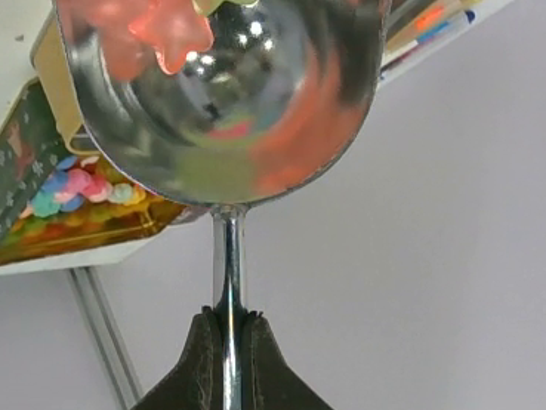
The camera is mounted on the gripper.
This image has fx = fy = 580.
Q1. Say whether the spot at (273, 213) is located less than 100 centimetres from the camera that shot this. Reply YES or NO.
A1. YES

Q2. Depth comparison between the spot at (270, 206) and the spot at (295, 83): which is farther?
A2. The spot at (270, 206)

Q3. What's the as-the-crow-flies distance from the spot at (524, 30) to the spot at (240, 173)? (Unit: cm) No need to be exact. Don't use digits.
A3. Fifty-two centimetres

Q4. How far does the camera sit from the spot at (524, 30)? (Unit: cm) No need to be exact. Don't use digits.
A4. Fifty-five centimetres

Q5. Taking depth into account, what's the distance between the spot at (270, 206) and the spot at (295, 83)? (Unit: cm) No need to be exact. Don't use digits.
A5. Fifty-six centimetres

